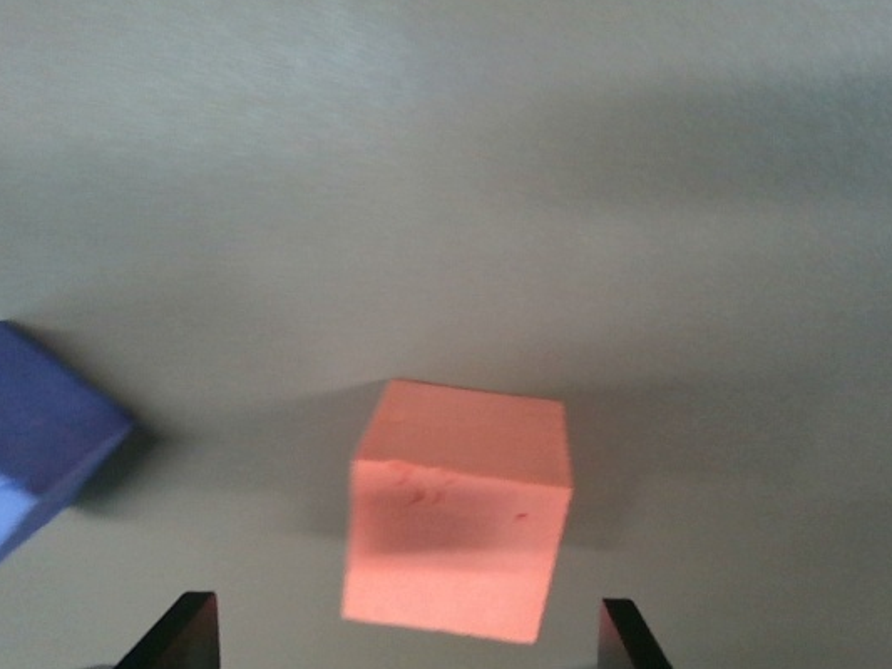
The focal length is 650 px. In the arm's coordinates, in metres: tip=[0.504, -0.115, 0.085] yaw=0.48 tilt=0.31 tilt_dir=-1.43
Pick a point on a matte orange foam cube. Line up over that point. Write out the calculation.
Matte orange foam cube: pixel (462, 472)
Where the gripper would land: (427, 553)
Offset right in the image ≈ 0.011 m
Offset up in the image ≈ 0.027 m
Image right, in the arm's axes = (cos(yaw), sin(yaw)) = (cos(0.48), sin(0.48)) = (0.887, 0.462)
Image up, in the arm's axes = (-sin(yaw), cos(yaw)) = (-0.462, 0.887)
Move = offset right × image right + offset up × image up = 0.011 × (0.887, 0.462) + 0.027 × (-0.462, 0.887) = (-0.003, 0.029) m
Target = tip + move = (0.504, -0.115) + (-0.003, 0.029) = (0.501, -0.086) m
Distance to move = √((-0.003)² + 0.029²) = 0.029 m
Lined up before moving (within 0.02 m)? 0.029 ≥ 0.02, so no
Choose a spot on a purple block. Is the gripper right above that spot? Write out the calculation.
Purple block: pixel (12, 430)
Where the gripper would land: (427, 553)
Offset right in the image ≈ -0.143 m
Offset up in the image ≈ 0.027 m
Image right, in the arm's axes = (cos(yaw), sin(yaw)) = (cos(0.48), sin(0.48)) = (0.887, 0.462)
Image up, in the arm's axes = (-sin(yaw), cos(yaw)) = (-0.462, 0.887)
Move = offset right × image right + offset up × image up = -0.143 × (0.887, 0.462) + 0.027 × (-0.462, 0.887) = (-0.139, -0.042) m
Target = tip + move = (0.504, -0.115) + (-0.139, -0.042) = (0.365, -0.157) m
Distance to move = √((-0.139)² + (-0.042)²) = 0.145 m
Lined up (within 0.02 m)? 0.145 ≥ 0.02, so no
